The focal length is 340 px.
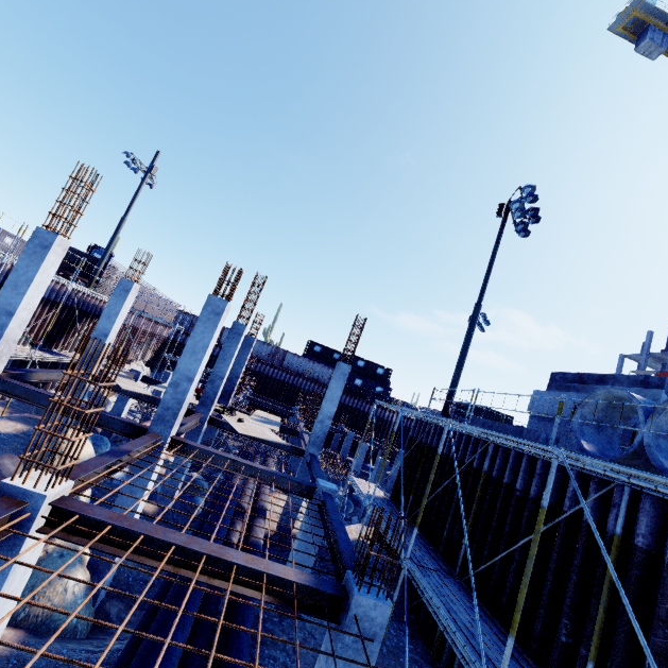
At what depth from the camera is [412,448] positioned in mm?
15317

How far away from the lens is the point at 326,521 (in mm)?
8038

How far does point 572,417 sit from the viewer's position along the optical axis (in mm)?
8445

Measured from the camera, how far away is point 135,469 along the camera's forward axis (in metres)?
9.16

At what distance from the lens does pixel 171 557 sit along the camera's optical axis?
4.69 m

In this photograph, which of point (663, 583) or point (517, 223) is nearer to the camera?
point (663, 583)

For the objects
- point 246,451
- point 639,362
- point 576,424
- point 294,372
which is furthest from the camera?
point 639,362

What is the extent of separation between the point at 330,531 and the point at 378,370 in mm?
38979

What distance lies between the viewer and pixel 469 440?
11518mm

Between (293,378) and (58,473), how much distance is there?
114ft

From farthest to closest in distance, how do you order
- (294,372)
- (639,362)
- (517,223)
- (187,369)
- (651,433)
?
1. (639,362)
2. (294,372)
3. (517,223)
4. (187,369)
5. (651,433)

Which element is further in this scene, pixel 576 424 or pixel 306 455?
pixel 306 455

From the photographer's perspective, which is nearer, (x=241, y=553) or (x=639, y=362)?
(x=241, y=553)

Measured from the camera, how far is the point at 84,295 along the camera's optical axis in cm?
2092

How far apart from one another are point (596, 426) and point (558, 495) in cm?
217

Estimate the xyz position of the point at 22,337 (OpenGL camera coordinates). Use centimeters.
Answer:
(-1590, -17, -1743)

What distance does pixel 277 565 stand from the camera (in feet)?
16.9

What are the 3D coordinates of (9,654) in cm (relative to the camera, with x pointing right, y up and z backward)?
(-627, -619, -657)

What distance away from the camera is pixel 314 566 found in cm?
1253

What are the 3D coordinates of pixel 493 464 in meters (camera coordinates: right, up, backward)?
(4.68, -3.85, -9.96)

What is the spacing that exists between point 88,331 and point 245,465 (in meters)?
19.7

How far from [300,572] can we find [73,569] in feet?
23.1

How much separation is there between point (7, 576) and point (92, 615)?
6180 mm
